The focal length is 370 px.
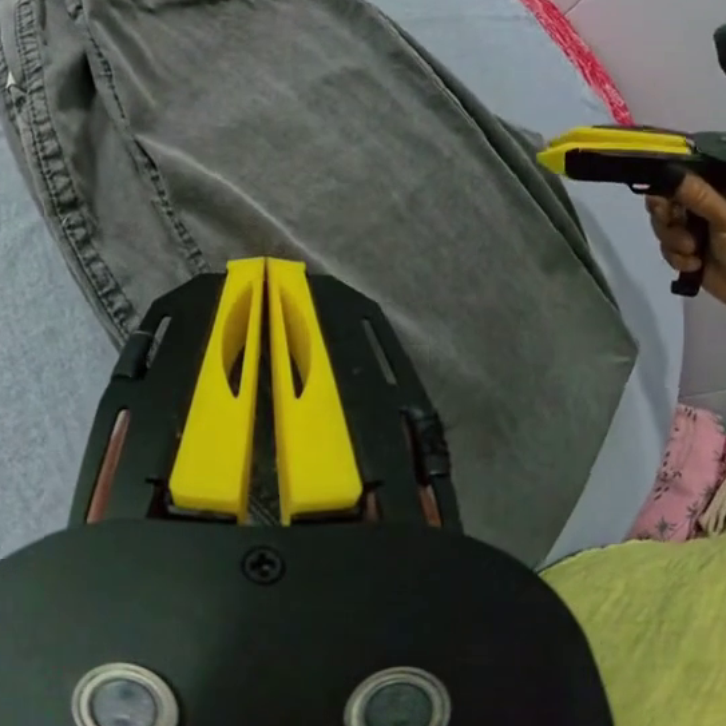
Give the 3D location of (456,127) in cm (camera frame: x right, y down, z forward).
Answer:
(7.8, -16.5, 24.0)

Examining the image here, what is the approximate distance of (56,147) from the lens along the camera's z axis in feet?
0.33

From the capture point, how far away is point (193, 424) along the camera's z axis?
0.232 ft

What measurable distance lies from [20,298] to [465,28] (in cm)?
48.9

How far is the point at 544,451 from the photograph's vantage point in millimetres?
272

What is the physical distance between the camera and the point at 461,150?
9.63 inches

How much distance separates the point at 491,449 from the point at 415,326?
9.9 cm

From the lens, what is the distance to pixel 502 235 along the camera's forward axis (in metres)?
0.26

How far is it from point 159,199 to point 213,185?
0.084 feet

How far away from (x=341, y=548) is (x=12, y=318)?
16.4 centimetres

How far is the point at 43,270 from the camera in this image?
0.403ft

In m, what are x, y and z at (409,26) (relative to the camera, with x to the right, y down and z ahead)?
(0.066, -0.308, 0.264)

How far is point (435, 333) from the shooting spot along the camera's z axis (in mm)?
219

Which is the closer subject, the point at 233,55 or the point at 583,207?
the point at 233,55

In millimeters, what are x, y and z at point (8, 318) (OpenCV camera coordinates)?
(-152, -10, 115)

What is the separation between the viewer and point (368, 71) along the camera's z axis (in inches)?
8.20

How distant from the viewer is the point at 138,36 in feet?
0.41

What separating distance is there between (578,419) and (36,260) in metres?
0.38

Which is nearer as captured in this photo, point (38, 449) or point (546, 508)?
point (38, 449)

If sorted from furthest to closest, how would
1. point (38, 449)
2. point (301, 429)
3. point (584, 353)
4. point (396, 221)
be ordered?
point (584, 353) → point (396, 221) → point (38, 449) → point (301, 429)

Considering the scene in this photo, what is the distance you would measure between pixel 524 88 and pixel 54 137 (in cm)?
46.4

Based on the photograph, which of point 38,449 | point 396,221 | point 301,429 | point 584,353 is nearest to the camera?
point 301,429
